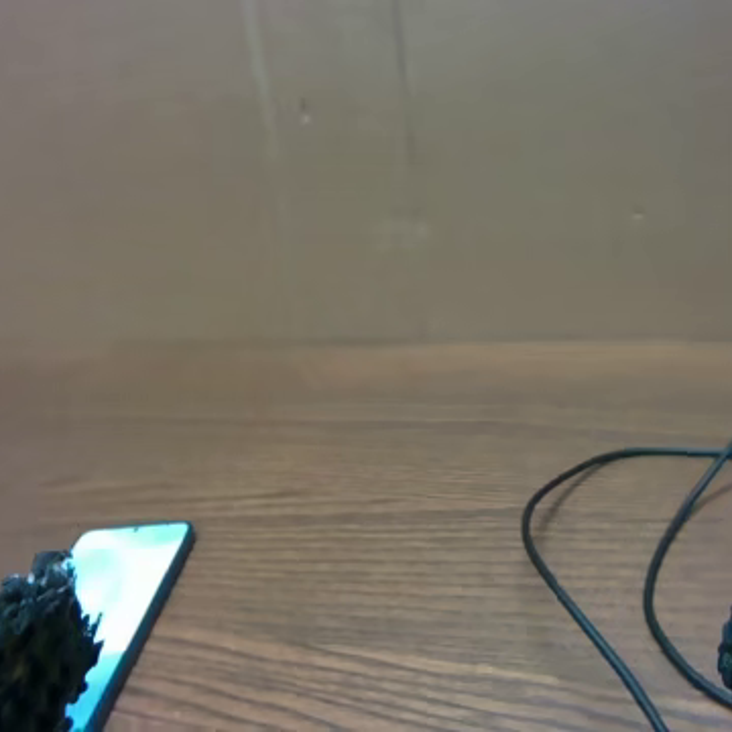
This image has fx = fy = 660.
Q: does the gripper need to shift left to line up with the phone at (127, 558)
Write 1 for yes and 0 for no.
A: 1
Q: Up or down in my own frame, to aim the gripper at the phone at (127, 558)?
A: down
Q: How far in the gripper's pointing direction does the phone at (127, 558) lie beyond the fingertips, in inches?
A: 9.3 inches
